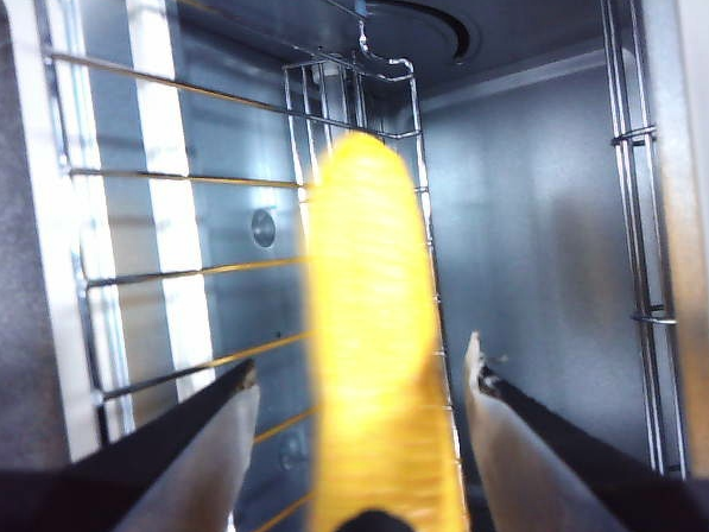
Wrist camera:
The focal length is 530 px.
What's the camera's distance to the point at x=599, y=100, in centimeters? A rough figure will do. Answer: roughly 30 cm
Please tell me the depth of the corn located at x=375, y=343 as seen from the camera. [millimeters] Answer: roughly 167 mm
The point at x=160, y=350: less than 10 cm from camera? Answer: no
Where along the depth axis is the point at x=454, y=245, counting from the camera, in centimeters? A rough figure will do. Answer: roughly 35 cm
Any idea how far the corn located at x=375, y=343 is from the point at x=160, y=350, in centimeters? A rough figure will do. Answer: roughly 9 cm
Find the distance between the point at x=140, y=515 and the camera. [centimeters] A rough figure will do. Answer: roughly 7 cm
